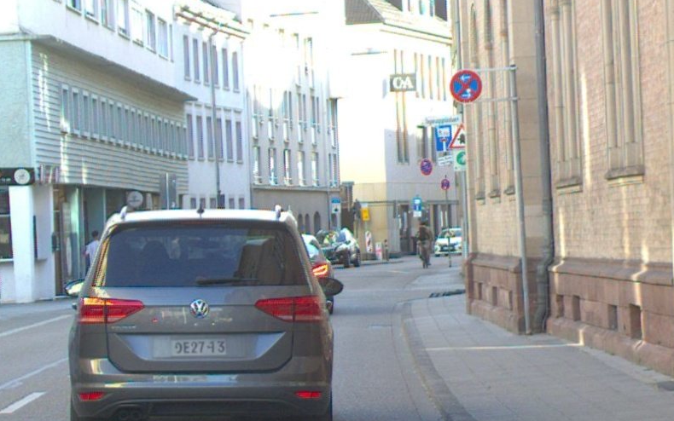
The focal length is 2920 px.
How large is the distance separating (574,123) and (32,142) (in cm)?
3612

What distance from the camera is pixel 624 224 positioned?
1201 inches

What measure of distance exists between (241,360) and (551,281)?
668 inches

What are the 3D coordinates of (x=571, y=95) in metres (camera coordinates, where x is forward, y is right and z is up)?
(35.25, 2.81, 1.38)

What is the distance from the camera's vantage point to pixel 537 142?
38061 mm

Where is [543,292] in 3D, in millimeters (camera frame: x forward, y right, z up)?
(35444, 2500, -993)

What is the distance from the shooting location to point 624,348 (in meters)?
29.6

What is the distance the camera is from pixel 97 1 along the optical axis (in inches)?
3152

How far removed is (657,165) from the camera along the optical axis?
27683 mm

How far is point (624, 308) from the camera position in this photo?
98.3 ft

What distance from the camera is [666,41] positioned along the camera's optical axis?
26.4m

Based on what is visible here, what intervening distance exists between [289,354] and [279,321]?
0.73ft

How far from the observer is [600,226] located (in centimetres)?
3306

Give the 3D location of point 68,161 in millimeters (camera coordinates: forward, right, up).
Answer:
(70162, -6434, 1171)

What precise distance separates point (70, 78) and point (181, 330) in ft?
175

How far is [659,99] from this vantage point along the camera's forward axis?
27685 mm
